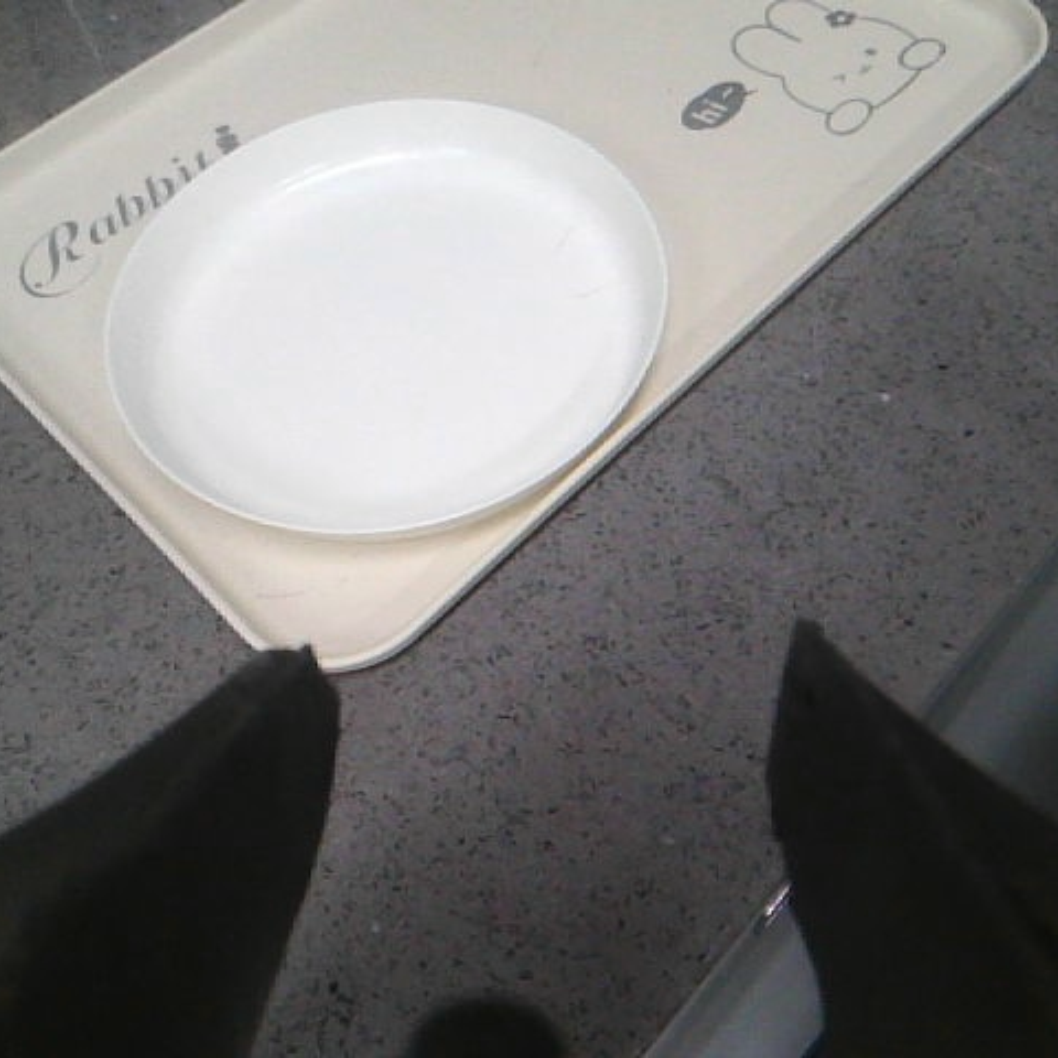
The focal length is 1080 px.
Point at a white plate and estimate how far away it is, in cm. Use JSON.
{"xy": [391, 314], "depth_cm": 37.1}
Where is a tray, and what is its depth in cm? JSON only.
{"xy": [763, 126], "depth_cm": 41.1}
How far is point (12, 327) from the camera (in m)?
0.384
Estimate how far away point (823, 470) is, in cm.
33.1
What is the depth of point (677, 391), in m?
0.344
